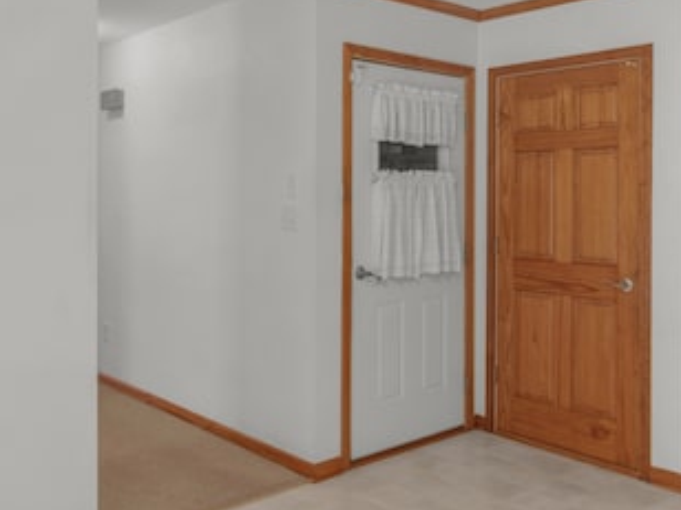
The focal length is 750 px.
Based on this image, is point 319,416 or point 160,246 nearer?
point 319,416

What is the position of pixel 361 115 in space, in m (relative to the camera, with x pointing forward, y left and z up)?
(3.83, -0.11, 0.72)

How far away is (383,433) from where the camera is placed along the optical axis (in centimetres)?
407

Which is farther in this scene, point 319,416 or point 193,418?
point 193,418

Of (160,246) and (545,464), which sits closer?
(545,464)

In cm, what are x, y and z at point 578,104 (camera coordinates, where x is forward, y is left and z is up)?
(392, -126, 80)

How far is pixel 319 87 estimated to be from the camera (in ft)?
11.9

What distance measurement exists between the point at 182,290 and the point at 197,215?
0.50 metres

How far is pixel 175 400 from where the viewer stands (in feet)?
15.5

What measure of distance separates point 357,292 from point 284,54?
4.22 feet

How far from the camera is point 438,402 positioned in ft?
14.3

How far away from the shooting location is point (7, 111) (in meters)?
2.66

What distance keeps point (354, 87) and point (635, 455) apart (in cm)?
231

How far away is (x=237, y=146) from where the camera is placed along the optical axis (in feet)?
13.6

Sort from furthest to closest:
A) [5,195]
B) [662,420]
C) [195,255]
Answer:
[195,255], [662,420], [5,195]

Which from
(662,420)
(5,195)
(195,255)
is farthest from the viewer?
(195,255)

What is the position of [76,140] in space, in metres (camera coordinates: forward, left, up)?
(2.85, 1.02, 0.45)

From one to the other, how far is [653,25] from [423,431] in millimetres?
2449

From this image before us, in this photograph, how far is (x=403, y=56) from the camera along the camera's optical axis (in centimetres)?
396

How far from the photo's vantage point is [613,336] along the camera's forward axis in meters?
3.86

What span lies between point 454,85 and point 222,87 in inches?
52.7

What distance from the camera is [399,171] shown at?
4042mm

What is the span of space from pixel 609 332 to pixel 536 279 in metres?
0.50
